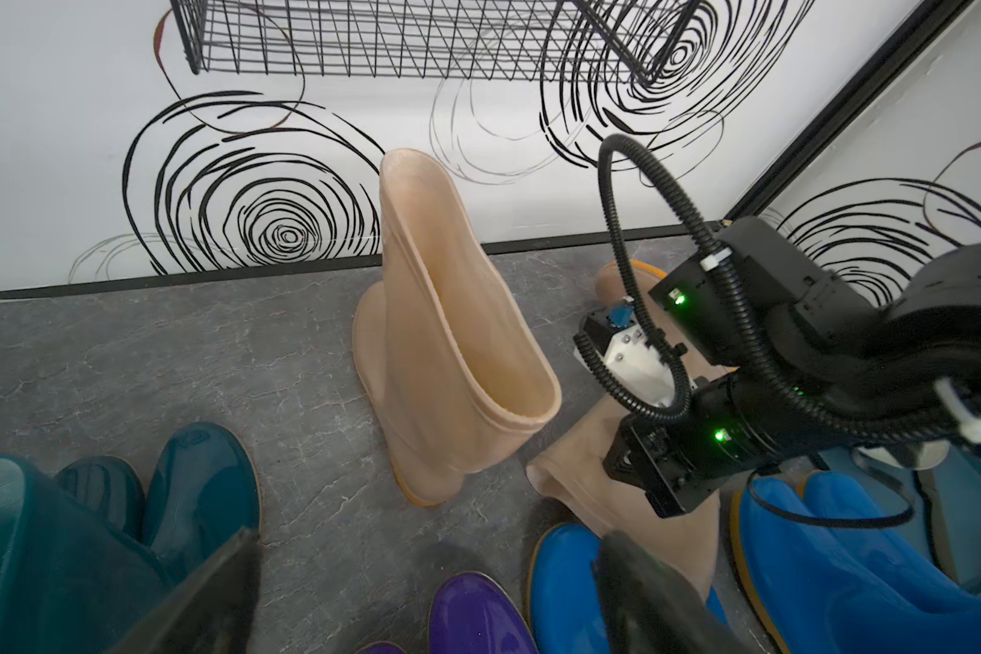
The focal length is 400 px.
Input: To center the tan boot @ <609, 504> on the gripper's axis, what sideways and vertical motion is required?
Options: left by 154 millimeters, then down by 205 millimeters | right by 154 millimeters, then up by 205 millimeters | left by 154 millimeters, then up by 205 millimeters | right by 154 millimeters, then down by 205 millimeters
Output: right by 154 millimeters, then down by 205 millimeters
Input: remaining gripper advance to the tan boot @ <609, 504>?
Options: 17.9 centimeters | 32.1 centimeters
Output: 17.9 centimeters
